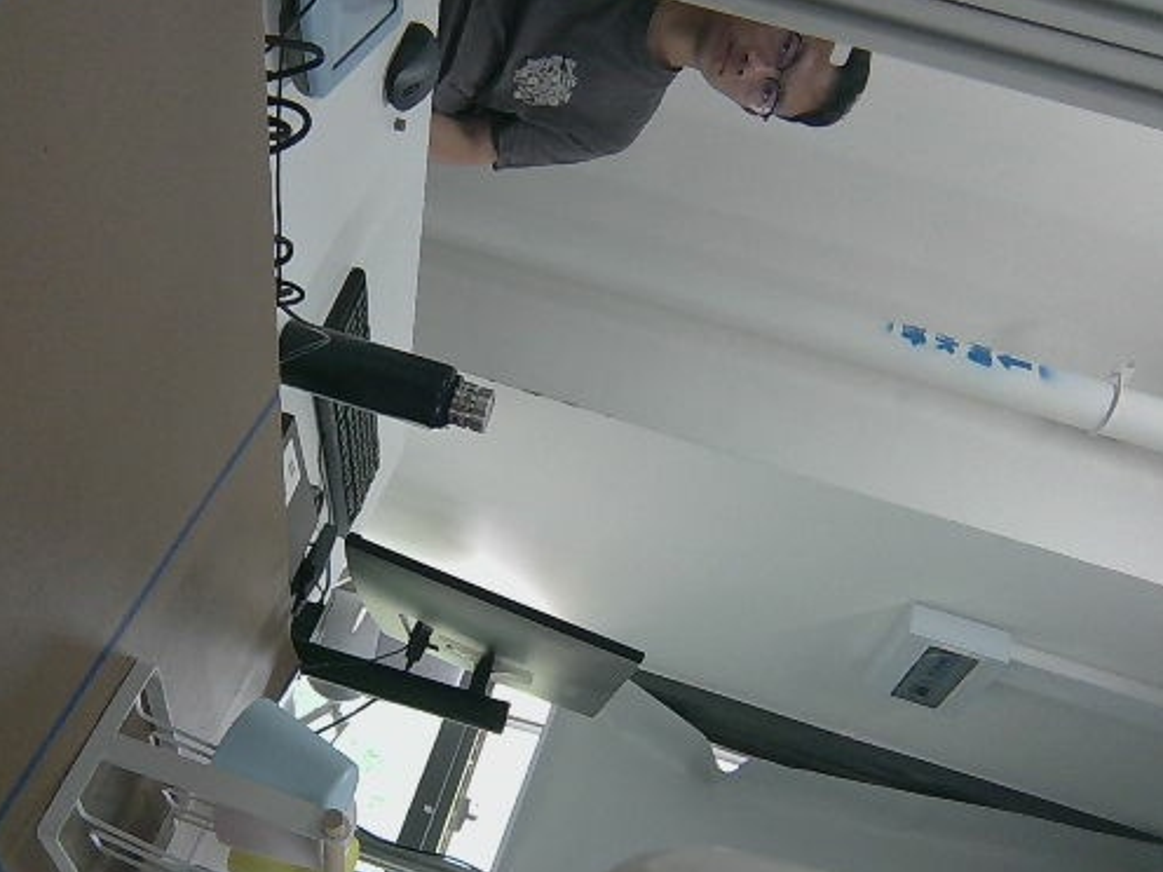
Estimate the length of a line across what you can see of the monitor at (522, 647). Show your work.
True span ≈ 31.1 cm
Opposite edges: (353, 578), (618, 686)
Span in pixels = √((618 − 353)² + (686 − 578)²) = 286 px
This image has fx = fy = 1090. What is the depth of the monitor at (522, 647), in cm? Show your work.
Depth = focal length × true span ÷ span in pixels = 1090 × 31.1 ÷ 286 = 118.5 cm
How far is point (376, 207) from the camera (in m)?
1.30
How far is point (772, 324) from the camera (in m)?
2.53
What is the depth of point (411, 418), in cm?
112.0
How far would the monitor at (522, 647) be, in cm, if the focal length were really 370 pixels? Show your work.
Depth = focal length × true span ÷ span in pixels = 370 × 31.1 ÷ 286 = 40.2 cm
